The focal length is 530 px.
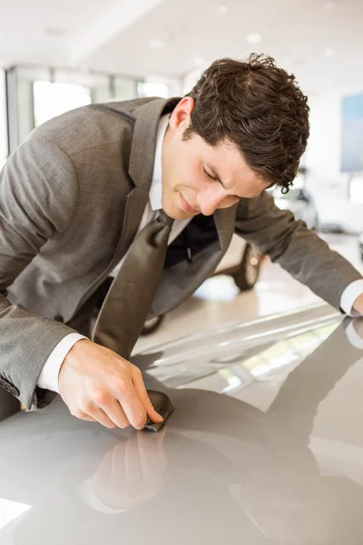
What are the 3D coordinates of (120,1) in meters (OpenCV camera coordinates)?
(-0.81, -3.59, 7.09)

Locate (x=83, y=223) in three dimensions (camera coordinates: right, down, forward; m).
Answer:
(-0.19, -0.09, 1.04)

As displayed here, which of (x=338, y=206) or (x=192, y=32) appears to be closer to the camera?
(x=192, y=32)

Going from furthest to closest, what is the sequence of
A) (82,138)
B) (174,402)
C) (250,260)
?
(250,260) → (82,138) → (174,402)

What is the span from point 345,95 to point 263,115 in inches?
427

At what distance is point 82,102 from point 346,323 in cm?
1058

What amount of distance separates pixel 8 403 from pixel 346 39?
8.05m

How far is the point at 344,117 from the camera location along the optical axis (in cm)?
1060

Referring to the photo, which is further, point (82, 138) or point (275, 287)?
point (275, 287)

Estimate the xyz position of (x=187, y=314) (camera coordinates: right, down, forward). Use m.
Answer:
(0.04, 0.29, 3.63)

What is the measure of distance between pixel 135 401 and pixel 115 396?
1.0 inches

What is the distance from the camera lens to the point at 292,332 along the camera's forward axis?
3.35 feet

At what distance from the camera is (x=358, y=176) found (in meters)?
10.3

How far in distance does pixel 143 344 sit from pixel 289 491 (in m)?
2.43

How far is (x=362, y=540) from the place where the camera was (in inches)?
17.3

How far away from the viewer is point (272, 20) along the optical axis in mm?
6668

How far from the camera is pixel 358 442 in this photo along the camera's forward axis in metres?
0.60

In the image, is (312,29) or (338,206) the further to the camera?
(338,206)

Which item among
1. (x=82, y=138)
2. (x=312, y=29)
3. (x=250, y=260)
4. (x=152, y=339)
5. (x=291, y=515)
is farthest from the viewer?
(x=312, y=29)

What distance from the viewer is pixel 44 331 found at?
0.73m

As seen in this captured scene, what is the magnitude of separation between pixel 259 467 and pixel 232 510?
0.09 meters

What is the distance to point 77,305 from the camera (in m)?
1.20

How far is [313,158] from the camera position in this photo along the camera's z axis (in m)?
11.6
